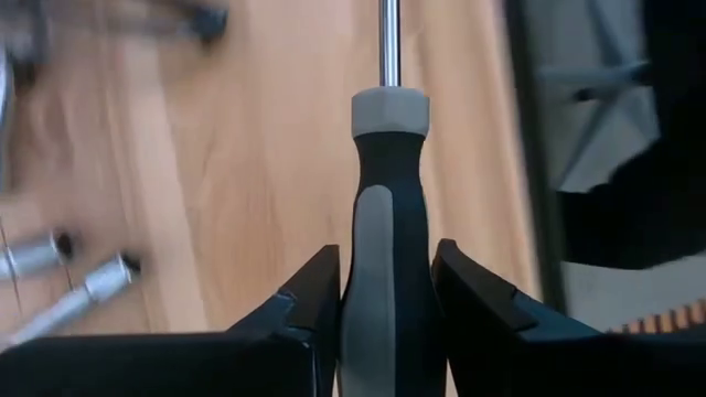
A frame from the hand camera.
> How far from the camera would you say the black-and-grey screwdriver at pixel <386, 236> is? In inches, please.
3.4 in.
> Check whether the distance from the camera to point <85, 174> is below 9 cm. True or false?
False.
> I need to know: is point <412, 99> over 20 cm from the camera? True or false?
False.
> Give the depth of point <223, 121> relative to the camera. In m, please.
0.173 m.
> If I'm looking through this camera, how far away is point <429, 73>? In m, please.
0.192 m.
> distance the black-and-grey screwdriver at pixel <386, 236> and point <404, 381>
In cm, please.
3.2 cm.
